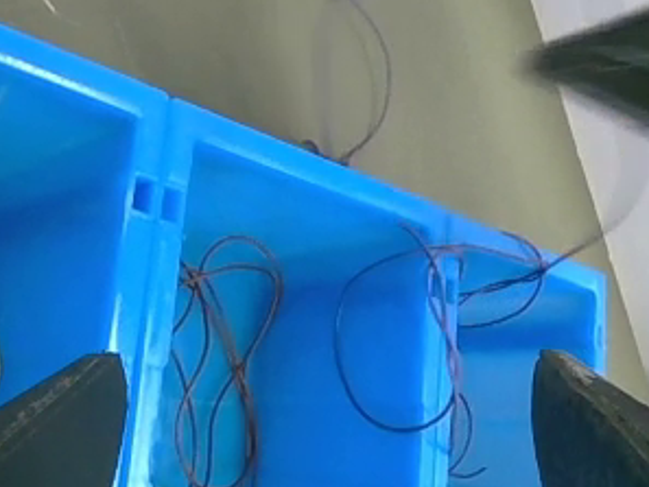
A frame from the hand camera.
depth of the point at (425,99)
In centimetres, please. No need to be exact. 58 cm
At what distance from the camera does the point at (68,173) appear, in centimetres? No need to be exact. 30 cm
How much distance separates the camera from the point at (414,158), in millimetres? 563 mm
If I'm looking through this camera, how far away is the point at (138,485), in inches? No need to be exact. 10 in
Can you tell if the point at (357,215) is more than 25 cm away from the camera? yes
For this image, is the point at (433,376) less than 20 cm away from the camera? no
